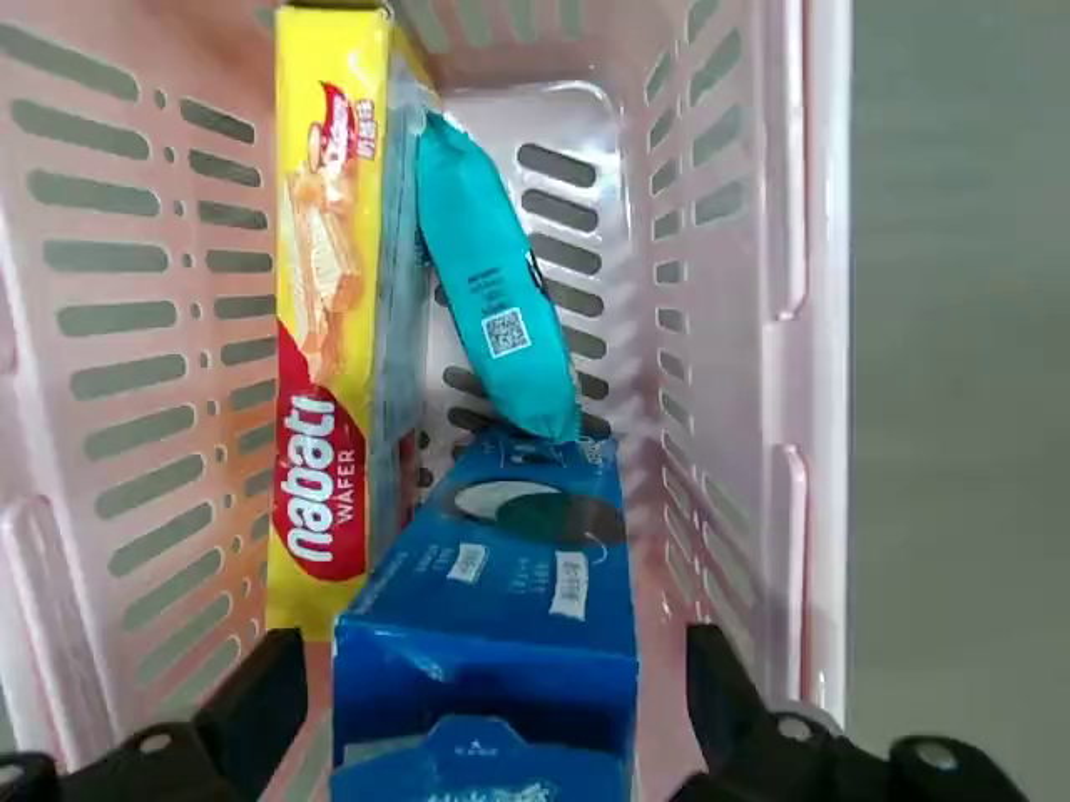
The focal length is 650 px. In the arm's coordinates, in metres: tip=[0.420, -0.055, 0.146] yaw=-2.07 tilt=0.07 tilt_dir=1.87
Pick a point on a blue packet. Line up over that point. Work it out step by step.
Blue packet: at (492, 617)
Going straight down, the gripper lands at: (501, 630)
Gap right in the picture ≈ 0.001 m
Gap up in the picture ≈ 0.017 m
Picture right, in the arm's axes = (cos(yaw), sin(yaw)) = (cos(-2.07), sin(-2.07)) = (-0.479, -0.878)
Picture up, in the arm's axes = (-sin(yaw), cos(yaw)) = (0.878, -0.479)
Move = gap right × picture right + gap up × picture up = 0.001 × (-0.479, -0.878) + 0.017 × (0.878, -0.479) = (0.014, -0.009) m
Target = tip + move = (0.420, -0.055) + (0.014, -0.009) = (0.434, -0.064) m
Length of the move = √(0.014² + (-0.009)²) = 0.017 m
Already lined up (within 0.02 m)? 0.017 < 0.02, so yes
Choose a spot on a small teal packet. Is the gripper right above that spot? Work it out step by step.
Small teal packet: at (492, 316)
Going straight down, the gripper lands at: (501, 630)
Gap right in the picture ≈ -0.012 m
Gap up in the picture ≈ 0.072 m
Picture right, in the arm's axes = (cos(yaw), sin(yaw)) = (cos(-2.07), sin(-2.07)) = (-0.479, -0.878)
Picture up, in the arm's axes = (-sin(yaw), cos(yaw)) = (0.878, -0.479)
Move = gap right × picture right + gap up × picture up = -0.012 × (-0.479, -0.878) + 0.072 × (0.878, -0.479) = (0.069, -0.024) m
Target = tip + move = (0.420, -0.055) + (0.069, -0.024) = (0.489, -0.079) m
Length of the move = √(0.069² + (-0.024)²) = 0.073 m
Lined up (within 0.02 m)? 0.073 ≥ 0.02, so no
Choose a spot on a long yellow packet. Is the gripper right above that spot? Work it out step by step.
Long yellow packet: at (328, 303)
Going straight down, the gripper lands at: (501, 630)
Gap right in the picture ≈ -0.054 m
Gap up in the picture ≈ 0.079 m
Picture right, in the arm's axes = (cos(yaw), sin(yaw)) = (cos(-2.07), sin(-2.07)) = (-0.479, -0.878)
Picture up, in the arm's axes = (-sin(yaw), cos(yaw)) = (0.878, -0.479)
Move = gap right × picture right + gap up × picture up = -0.054 × (-0.479, -0.878) + 0.079 × (0.878, -0.479) = (0.095, 0.010) m
Target = tip + move = (0.420, -0.055) + (0.095, 0.010) = (0.515, -0.045) m
Length of the move = √(0.095² + 0.010²) = 0.096 m
Lined up (within 0.02 m)? 0.096 ≥ 0.02, so no
